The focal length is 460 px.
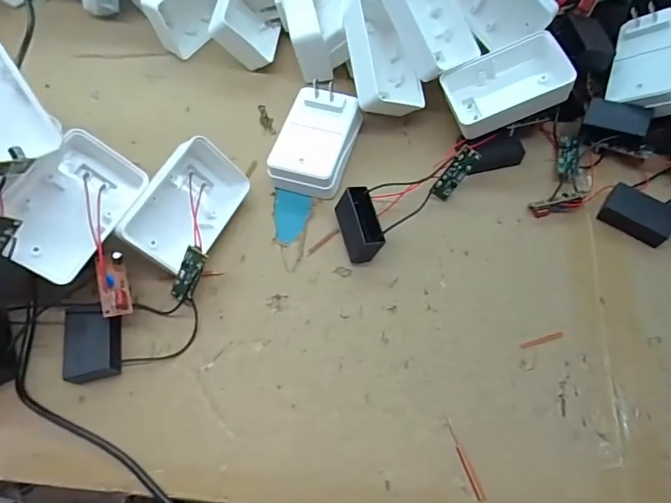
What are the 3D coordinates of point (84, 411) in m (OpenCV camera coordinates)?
(-0.160, 0.102, 0.305)

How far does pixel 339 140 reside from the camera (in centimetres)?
36.2

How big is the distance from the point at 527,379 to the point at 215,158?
0.269m

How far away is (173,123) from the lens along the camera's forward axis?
412 millimetres

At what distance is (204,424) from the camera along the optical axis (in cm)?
29.7

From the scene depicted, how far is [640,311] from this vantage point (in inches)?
12.49

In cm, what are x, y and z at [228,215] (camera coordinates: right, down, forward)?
(-8.0, -2.8, 35.5)

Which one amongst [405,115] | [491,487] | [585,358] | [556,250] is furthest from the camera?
[405,115]

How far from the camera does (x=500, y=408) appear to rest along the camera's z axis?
0.957 ft

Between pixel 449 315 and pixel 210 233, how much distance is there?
0.183 metres

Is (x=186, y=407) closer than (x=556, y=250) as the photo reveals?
Yes

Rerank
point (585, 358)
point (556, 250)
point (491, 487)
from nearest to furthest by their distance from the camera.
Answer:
1. point (491, 487)
2. point (585, 358)
3. point (556, 250)

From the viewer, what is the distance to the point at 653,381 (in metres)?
0.293

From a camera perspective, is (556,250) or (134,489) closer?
(134,489)

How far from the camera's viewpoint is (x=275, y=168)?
355 millimetres

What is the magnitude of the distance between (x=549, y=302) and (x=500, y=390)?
77mm

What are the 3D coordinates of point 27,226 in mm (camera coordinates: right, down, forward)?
(-196, -16, 308)

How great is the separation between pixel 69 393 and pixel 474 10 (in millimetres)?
427

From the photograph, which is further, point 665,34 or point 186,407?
point 665,34

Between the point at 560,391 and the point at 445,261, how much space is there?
11.6 cm

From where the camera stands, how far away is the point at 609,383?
29.5cm

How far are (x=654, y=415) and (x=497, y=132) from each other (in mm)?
229

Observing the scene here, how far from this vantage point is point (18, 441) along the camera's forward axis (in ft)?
0.983
